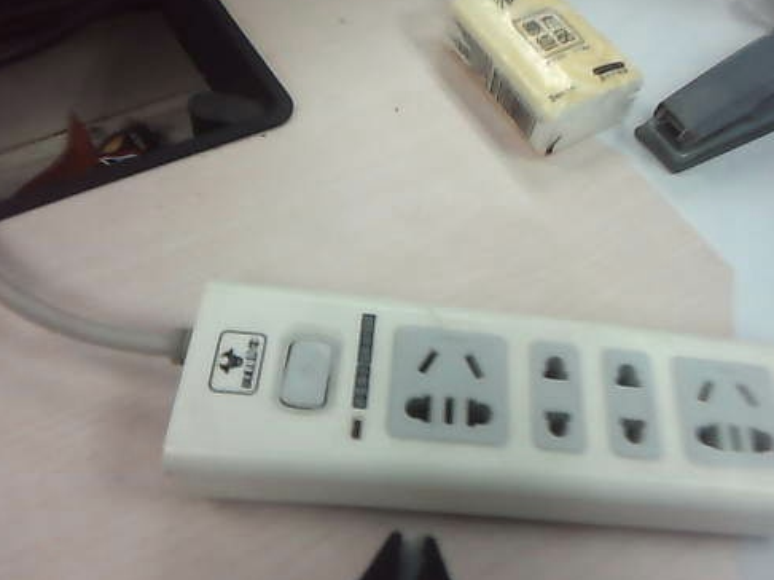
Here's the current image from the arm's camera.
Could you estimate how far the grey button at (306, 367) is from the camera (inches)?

7.9

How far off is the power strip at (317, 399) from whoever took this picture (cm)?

19.8

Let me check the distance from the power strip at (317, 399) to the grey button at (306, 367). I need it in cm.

1.0

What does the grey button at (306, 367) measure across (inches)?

0.5

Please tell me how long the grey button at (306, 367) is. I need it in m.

0.019

